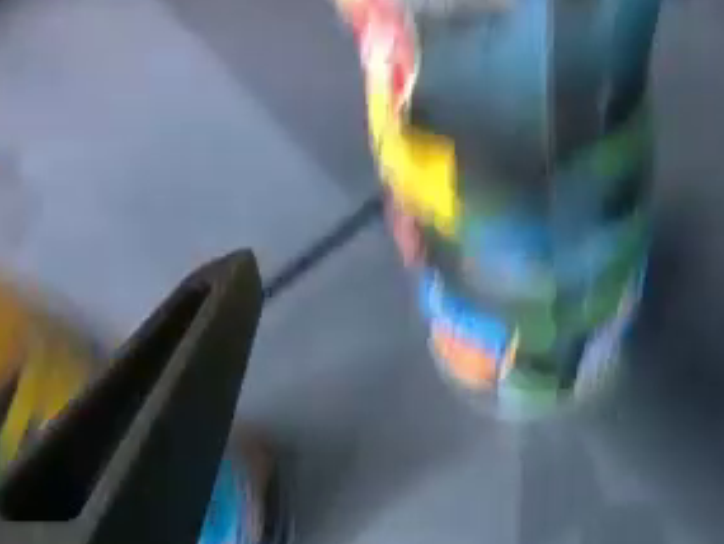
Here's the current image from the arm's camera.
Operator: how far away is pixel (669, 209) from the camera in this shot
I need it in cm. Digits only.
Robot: 26.8
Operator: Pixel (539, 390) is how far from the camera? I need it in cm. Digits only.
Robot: 22.5
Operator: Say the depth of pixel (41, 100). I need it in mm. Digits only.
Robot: 344
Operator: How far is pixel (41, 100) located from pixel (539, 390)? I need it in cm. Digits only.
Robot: 22.6
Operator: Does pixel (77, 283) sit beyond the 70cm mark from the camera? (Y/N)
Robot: N.
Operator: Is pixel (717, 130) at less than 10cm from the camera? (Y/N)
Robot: N.
